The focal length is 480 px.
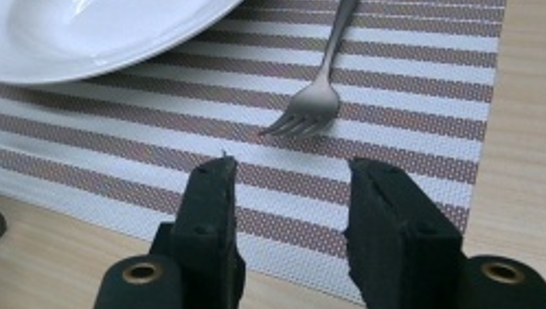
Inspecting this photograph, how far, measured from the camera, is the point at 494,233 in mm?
174

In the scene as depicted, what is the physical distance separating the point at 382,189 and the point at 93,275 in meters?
0.147

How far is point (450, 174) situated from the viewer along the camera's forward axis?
193mm

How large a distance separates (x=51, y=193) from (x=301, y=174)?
0.398 feet

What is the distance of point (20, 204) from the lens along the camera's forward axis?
0.225 metres

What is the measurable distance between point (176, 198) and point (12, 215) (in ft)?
0.274

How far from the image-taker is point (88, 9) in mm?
321

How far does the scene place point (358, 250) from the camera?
97 millimetres

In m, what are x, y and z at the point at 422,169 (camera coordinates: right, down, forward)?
(0.060, 0.006, 0.197)

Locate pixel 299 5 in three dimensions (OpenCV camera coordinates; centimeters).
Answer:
(1.5, -8.9, 28.8)

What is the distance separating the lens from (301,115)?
0.222 metres

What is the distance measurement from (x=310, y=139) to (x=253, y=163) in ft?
0.092

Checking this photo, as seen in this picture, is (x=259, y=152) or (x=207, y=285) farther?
(x=259, y=152)

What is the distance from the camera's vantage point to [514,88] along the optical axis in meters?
0.216

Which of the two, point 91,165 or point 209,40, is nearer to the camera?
point 91,165

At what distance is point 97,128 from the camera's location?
0.250 m

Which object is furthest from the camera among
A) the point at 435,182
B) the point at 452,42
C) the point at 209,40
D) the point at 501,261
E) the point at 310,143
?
the point at 209,40

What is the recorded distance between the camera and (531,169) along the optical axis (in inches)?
7.40

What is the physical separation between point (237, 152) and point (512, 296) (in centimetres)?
16.4

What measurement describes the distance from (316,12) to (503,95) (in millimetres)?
115

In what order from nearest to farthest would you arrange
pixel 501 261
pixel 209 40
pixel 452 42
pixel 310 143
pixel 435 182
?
pixel 501 261, pixel 435 182, pixel 310 143, pixel 452 42, pixel 209 40

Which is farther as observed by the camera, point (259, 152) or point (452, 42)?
point (452, 42)

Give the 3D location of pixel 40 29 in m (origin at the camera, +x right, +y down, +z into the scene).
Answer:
(-0.152, -0.082, 0.305)
